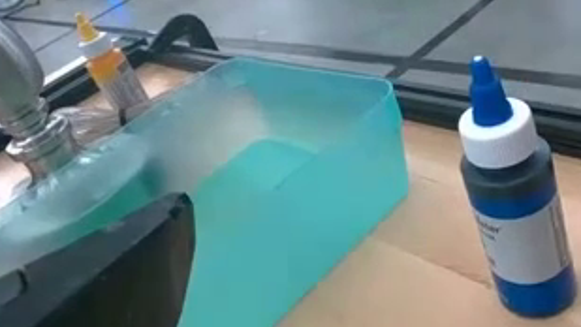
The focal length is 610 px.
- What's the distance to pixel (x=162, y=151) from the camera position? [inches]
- 17.9 in, roughly.
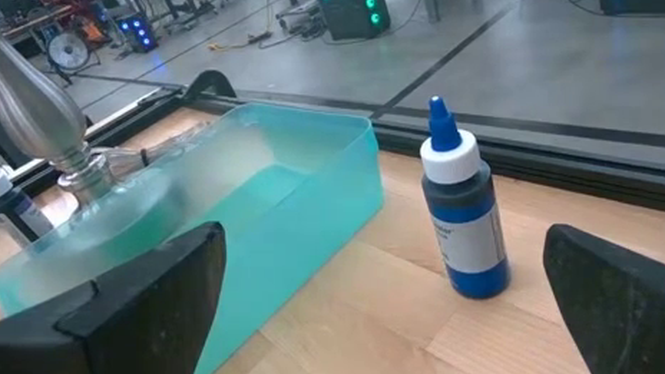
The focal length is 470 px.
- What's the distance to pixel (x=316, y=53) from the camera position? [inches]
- 133.0 in, roughly.
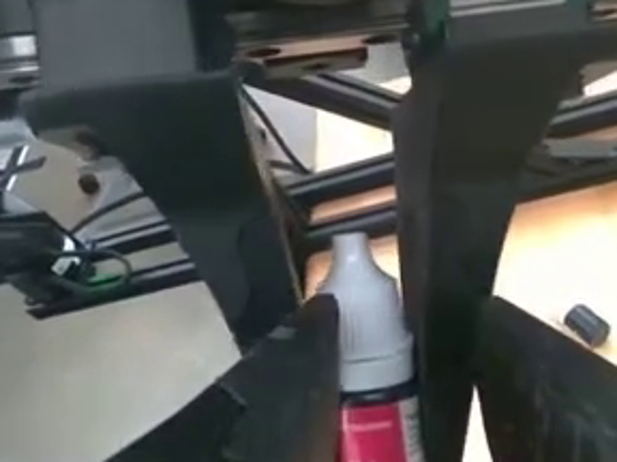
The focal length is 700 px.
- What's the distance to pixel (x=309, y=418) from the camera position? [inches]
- 3.1 in, roughly.
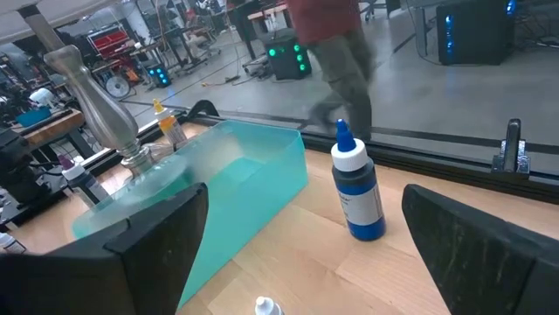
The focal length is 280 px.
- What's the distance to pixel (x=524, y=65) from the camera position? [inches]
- 82.6 in, roughly.
